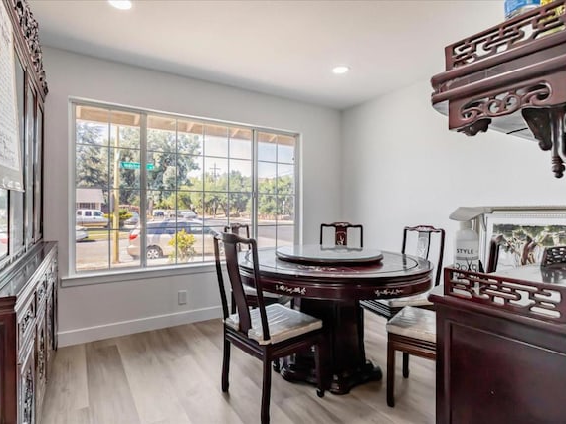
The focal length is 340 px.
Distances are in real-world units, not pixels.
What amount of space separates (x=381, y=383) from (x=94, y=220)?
2.82m

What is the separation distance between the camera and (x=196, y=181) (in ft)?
12.2

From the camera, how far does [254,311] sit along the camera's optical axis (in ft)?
7.48

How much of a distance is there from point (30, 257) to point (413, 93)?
3777mm

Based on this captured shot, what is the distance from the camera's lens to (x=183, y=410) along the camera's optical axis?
79.1 inches

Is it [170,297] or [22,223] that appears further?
[170,297]

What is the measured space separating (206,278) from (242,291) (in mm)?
1855

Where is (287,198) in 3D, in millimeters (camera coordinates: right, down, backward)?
(62, -184, -4445)

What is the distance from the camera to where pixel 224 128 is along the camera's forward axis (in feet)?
12.8

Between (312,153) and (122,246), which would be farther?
(312,153)

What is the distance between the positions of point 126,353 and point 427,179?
3.36 metres

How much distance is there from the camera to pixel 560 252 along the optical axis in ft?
4.31

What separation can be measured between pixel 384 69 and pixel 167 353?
3.30 metres

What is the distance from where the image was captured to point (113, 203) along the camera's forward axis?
322cm

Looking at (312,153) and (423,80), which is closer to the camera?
(423,80)

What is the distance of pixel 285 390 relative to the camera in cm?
225

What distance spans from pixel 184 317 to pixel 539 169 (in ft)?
11.5

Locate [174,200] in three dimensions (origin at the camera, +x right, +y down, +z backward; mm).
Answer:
(-1163, -128, -3564)

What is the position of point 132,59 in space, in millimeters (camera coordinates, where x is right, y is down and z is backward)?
(-1395, -1421, -3076)

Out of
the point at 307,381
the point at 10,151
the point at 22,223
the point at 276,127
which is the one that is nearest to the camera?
the point at 10,151

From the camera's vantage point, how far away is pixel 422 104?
12.0ft

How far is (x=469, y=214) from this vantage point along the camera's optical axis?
3.13m

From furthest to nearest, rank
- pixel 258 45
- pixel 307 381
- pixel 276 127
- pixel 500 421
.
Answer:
pixel 276 127 → pixel 258 45 → pixel 307 381 → pixel 500 421
